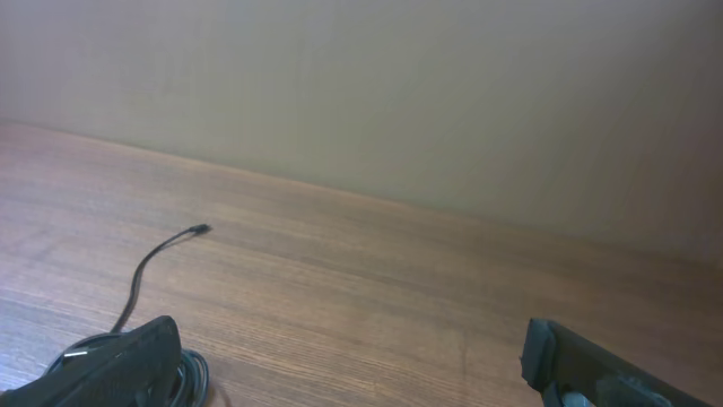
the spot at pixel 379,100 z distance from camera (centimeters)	58.1
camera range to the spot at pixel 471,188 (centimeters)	61.3
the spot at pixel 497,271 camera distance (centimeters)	47.7
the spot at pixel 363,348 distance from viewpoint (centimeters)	33.1
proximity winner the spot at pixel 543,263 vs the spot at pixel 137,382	spot at pixel 137,382
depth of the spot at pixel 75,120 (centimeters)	68.8
